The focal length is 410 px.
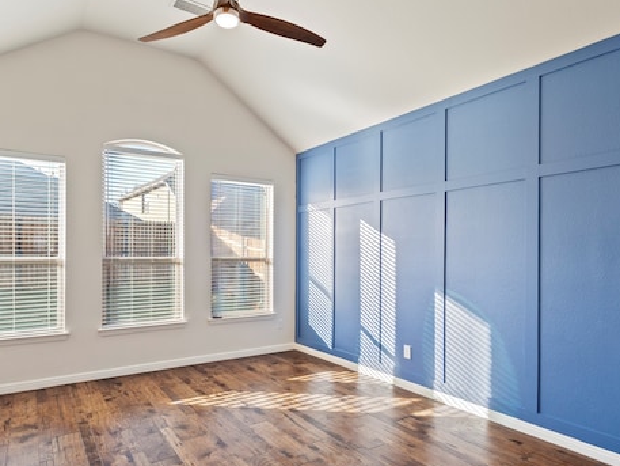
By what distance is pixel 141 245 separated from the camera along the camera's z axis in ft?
14.7

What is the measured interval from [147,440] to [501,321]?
2.82 meters

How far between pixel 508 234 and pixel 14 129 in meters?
4.47

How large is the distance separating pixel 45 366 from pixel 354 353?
3.21 meters

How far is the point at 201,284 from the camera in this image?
15.8 ft

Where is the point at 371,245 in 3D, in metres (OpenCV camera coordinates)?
(0.66, 0.14, 4.50)

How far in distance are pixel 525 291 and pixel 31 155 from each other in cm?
450

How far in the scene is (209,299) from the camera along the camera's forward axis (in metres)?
4.86

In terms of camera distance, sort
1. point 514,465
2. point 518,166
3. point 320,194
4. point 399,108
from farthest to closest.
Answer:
point 320,194, point 399,108, point 518,166, point 514,465

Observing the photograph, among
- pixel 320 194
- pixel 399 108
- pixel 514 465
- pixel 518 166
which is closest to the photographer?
pixel 514 465

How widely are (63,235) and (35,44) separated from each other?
72.8 inches

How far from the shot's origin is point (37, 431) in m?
2.87

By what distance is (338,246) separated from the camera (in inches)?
194

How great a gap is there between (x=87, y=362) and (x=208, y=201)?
218cm

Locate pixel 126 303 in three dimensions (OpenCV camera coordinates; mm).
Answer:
(-2013, 778, 4348)

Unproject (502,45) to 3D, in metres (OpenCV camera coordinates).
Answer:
(1.40, -1.36, 3.11)

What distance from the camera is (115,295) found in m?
4.29

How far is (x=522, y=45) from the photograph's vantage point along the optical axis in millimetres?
3051

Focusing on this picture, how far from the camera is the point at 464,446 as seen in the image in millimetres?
2794

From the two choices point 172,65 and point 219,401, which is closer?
point 219,401

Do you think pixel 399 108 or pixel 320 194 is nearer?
pixel 399 108

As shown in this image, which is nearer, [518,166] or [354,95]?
[518,166]

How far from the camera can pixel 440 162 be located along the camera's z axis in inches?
149
